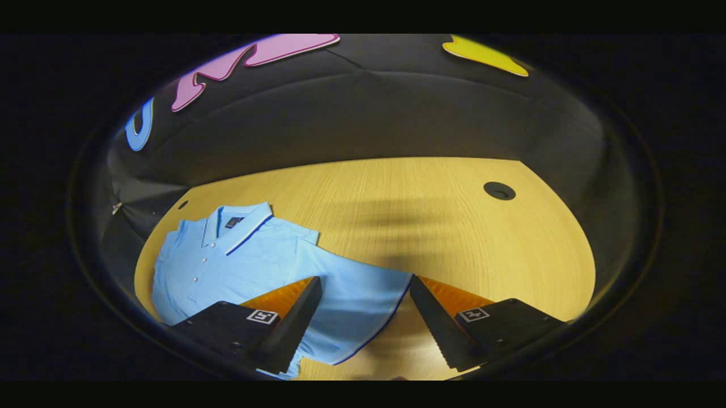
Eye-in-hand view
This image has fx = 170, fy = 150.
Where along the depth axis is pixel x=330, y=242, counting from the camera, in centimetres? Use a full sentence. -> Pixel x=330, y=242 appears at a camera distance of 20 centimetres.
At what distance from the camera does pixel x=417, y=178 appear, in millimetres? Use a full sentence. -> Relative to the camera, pixel x=417, y=178 sits at a depth of 266 millimetres.
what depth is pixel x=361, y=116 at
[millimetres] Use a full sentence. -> The estimated depth of pixel x=361, y=116 from the camera is 256 millimetres.
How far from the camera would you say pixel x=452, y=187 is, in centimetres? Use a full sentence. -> The depth of pixel x=452, y=187 is 24 centimetres.
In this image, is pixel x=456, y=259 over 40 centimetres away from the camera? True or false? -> False
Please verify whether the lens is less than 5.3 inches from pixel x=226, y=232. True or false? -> False
